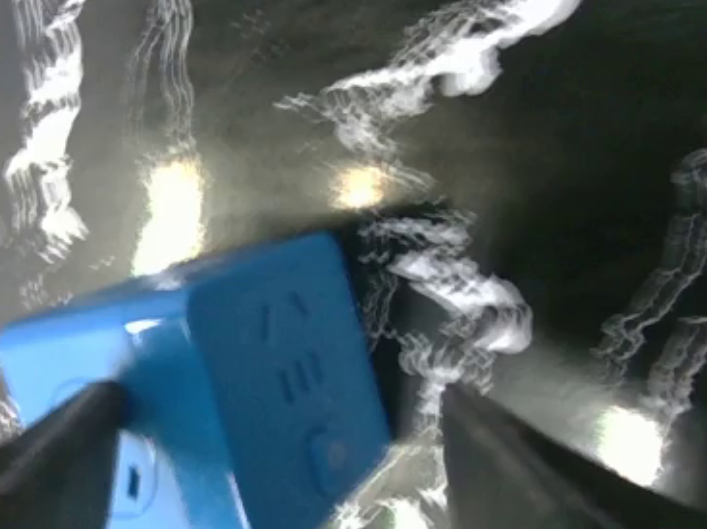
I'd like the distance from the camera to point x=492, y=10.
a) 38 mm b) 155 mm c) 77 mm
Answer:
b
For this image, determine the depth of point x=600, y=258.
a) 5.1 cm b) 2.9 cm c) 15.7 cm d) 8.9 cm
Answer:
c
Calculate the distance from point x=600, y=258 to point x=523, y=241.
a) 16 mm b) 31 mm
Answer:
a
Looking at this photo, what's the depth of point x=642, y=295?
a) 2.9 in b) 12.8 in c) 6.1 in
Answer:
c
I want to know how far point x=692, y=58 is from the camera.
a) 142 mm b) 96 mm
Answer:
a
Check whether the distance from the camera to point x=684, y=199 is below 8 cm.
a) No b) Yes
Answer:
a
